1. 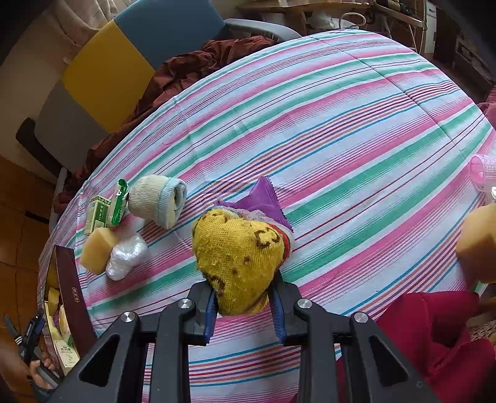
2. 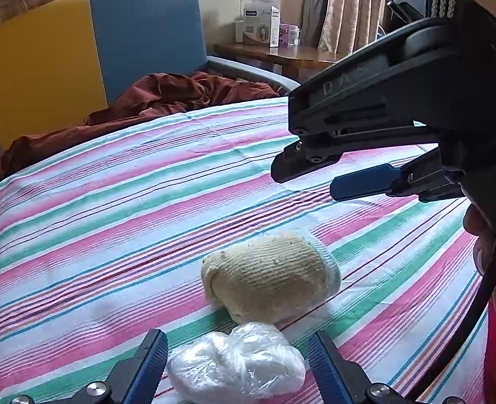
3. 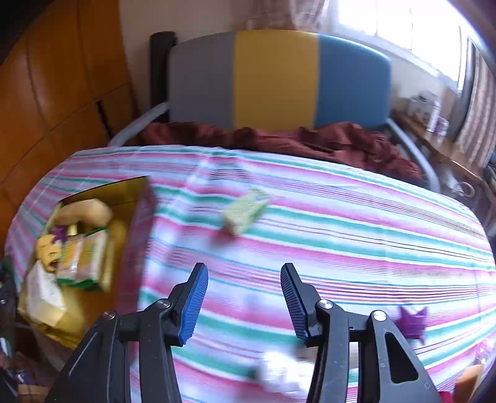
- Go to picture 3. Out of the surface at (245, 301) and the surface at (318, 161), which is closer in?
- The surface at (245, 301)
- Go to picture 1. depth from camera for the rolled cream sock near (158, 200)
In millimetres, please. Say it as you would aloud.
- One hundred eighty-nine millimetres
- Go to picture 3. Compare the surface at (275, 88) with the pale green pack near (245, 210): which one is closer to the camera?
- The pale green pack near (245, 210)
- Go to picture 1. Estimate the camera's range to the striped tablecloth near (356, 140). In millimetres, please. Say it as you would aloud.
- One hundred seventy millimetres
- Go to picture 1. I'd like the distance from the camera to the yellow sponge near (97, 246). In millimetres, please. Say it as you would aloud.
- One hundred eighty-four millimetres
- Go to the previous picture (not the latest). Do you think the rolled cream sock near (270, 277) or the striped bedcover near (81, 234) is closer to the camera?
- The rolled cream sock
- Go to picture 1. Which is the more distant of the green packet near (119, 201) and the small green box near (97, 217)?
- The small green box
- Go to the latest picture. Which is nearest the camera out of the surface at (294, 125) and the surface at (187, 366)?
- The surface at (187, 366)
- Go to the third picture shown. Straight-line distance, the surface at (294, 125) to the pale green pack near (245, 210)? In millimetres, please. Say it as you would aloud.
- Seven hundred twenty-two millimetres
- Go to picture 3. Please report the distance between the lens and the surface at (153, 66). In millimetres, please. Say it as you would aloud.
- Seven hundred sixty-four millimetres
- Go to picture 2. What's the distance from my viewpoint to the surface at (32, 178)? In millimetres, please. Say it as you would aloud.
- Two hundred eighty-seven millimetres
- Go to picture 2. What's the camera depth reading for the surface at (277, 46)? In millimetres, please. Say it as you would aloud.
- One thousand one hundred seventy millimetres
